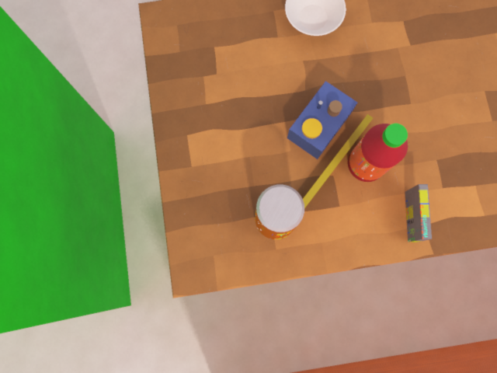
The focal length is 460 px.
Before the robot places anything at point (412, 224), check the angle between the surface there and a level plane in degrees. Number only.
90
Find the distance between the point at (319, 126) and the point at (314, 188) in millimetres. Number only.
99
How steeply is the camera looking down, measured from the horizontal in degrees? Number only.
78
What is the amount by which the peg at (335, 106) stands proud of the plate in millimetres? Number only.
19
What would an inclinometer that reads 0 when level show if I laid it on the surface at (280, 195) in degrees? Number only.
0
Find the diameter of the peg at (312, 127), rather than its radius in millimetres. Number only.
31
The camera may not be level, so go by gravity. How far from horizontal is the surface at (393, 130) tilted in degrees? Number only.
0
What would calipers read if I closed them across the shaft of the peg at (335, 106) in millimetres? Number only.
20
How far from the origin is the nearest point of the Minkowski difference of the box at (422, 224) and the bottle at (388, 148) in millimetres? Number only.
45
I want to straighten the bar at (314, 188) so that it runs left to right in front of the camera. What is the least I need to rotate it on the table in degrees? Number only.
52
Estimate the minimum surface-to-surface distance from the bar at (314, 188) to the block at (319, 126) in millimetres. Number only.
21
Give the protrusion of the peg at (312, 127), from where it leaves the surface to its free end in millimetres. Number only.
6
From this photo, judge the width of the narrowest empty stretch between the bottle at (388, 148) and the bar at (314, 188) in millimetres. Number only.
5
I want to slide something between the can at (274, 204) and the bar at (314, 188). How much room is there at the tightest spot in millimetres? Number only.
5
